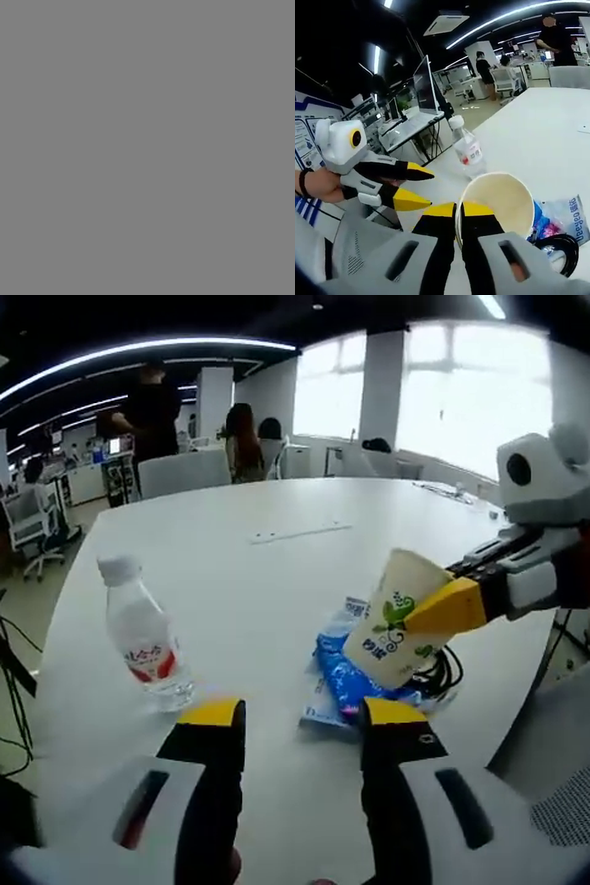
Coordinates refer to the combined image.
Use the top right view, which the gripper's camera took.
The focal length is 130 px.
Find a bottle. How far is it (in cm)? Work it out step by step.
Position in the image: (467, 149)
Opposite edges: (454, 151), (478, 141)
Size in pixels = √((478 - 454)² + (151 - 141)²) = 26 px
Actual size ≈ 5.8 cm
Distance = focal length · actual size / size in pixels = 130 · 5.8 / 26 = 29.0 cm
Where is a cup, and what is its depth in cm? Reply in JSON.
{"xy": [505, 200], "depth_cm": 11.5}
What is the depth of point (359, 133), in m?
0.15
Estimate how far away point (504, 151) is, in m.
0.40
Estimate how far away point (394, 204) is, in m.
0.14
